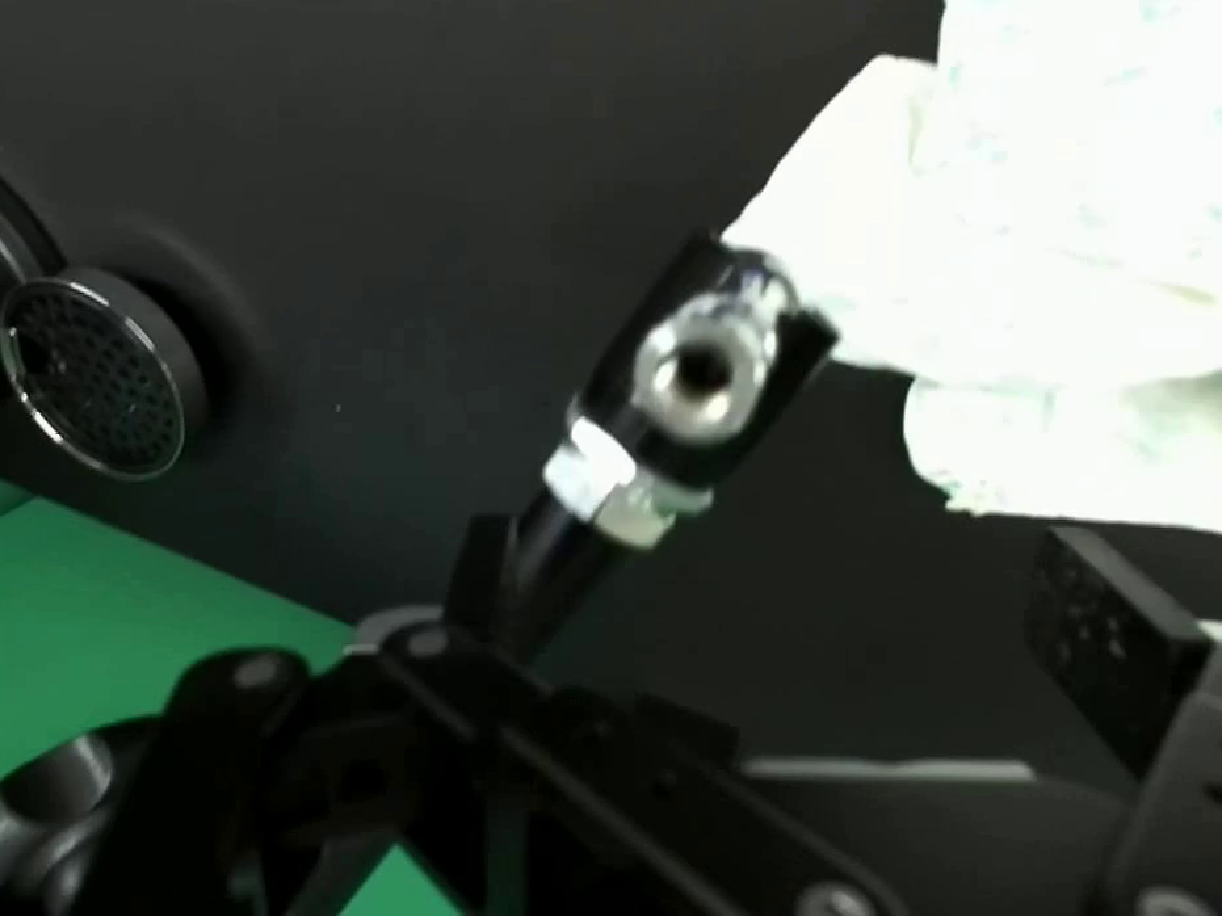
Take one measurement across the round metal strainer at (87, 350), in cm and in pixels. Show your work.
Actual span ≈ 8.6 cm
Edges: (35, 281), (172, 463)
Span in the image = √((172 − 35)² + (463 − 281)²) = 228 px
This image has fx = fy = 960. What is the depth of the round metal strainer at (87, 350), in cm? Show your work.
Depth = focal length × actual span / span in the image = 960 × 8.6 / 228 = 36.2 cm
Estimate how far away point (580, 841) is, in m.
0.083
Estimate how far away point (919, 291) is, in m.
0.228
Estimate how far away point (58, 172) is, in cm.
38.3
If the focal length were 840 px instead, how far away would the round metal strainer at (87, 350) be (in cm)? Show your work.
Depth = focal length × actual span / span in the image = 840 × 8.6 / 228 = 31.7 cm
